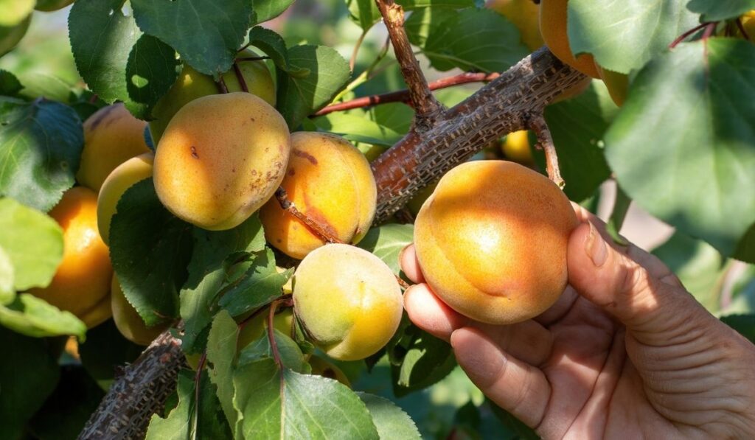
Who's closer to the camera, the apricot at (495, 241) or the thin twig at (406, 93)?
apricot

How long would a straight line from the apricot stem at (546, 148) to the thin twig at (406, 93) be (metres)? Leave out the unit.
0.076

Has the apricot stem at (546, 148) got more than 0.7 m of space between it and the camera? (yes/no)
no

